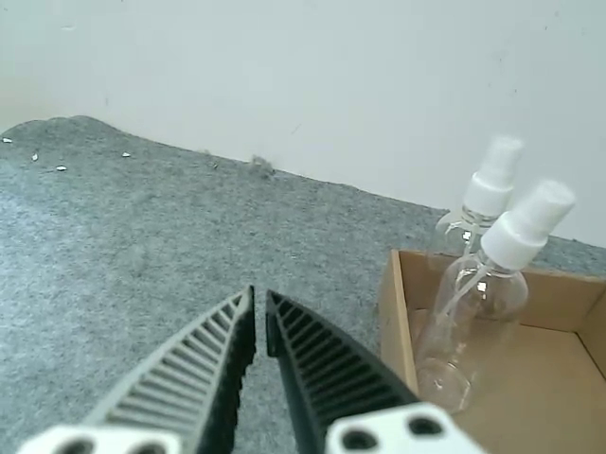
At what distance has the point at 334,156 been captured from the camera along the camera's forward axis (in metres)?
0.533

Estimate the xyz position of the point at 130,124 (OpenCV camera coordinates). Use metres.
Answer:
(-0.222, -0.135, 0.580)

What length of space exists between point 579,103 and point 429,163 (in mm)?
154

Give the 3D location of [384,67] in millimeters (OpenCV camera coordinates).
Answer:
(94, -164, 450)

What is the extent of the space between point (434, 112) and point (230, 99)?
23.7cm

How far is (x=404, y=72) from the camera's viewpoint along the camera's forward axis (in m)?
0.447

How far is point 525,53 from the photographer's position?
0.404 m

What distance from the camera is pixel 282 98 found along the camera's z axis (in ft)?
1.652

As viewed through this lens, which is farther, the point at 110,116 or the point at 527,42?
the point at 110,116

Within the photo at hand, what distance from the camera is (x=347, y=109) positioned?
490 millimetres

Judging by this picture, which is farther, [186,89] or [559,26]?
[186,89]

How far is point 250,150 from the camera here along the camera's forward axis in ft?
1.827

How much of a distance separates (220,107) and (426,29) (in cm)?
25.2

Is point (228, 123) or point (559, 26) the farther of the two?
point (228, 123)

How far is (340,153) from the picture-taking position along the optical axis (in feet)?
1.733

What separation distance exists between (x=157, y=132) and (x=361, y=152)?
273 millimetres

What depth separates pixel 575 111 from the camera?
421mm

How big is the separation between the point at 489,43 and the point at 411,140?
12.3 cm

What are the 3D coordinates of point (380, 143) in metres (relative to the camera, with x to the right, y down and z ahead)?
(0.100, -0.096, 0.505)

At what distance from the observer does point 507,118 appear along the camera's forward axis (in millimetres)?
445

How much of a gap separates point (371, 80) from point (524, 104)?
15.4 cm
